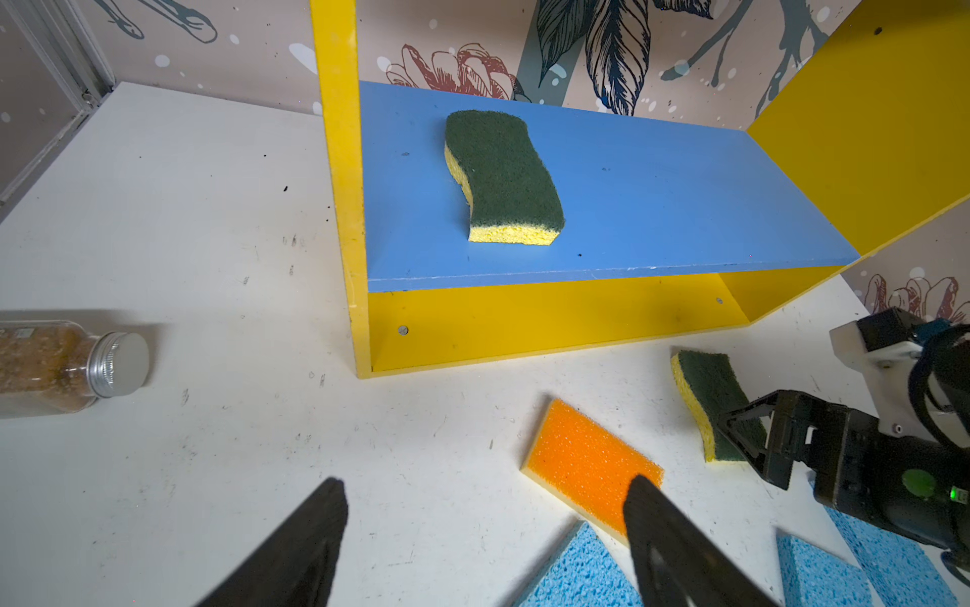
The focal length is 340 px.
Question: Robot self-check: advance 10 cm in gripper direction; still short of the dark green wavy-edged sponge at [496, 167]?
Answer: Yes.

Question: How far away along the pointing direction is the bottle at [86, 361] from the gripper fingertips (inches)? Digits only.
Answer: 5.0

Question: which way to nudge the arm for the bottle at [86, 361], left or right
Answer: left

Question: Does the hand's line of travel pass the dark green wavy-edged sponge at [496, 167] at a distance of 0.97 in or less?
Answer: No.

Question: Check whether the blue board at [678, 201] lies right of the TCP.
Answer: Yes.

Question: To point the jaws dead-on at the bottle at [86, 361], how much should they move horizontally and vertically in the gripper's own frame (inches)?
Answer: 10.4 to the left, 2.0 down

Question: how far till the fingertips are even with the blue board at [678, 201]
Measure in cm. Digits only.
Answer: 26.3

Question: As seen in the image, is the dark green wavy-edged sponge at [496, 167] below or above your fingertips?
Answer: Above.

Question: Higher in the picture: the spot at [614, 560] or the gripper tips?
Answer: The gripper tips.

